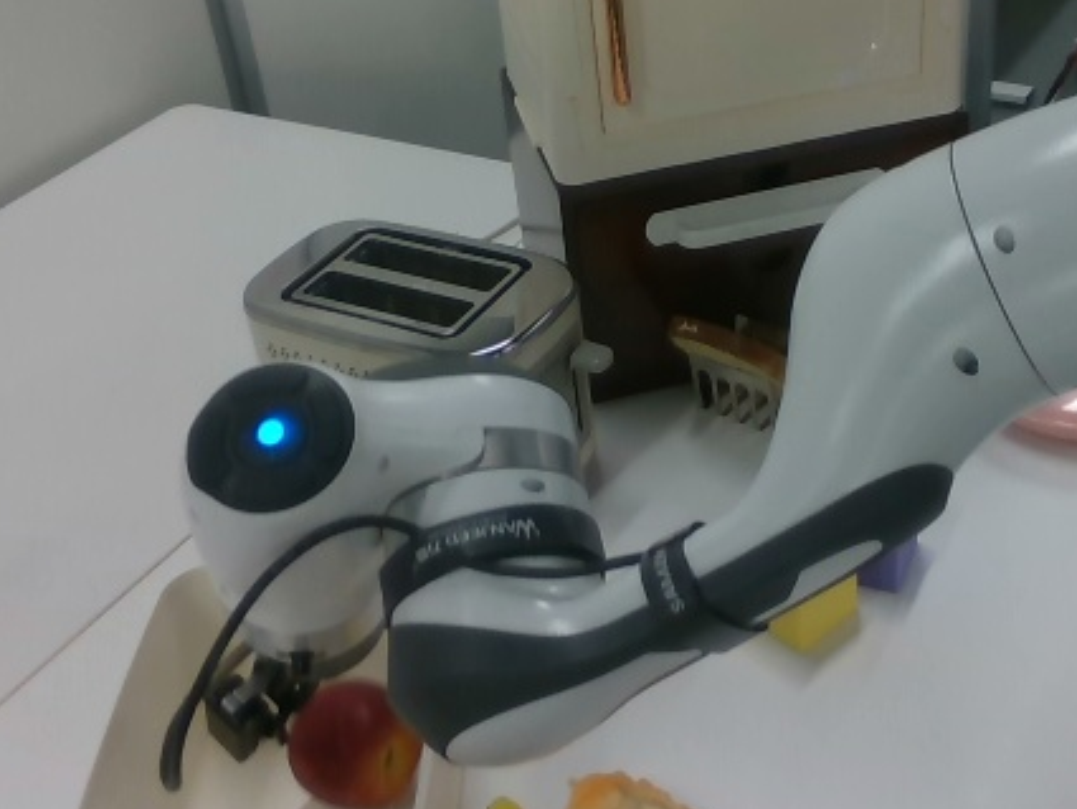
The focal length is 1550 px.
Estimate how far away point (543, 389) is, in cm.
70.2
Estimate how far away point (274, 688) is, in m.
0.830
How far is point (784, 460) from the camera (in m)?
0.597
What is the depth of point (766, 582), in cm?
60.1
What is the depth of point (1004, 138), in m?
0.586
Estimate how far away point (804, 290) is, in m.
0.609
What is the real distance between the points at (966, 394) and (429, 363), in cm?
25.1
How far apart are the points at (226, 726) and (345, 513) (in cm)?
25.9
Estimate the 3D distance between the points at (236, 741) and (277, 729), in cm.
4.3
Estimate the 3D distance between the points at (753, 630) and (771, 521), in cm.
6.5
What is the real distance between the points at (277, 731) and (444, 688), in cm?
29.7
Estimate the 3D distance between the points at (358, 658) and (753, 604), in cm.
28.5
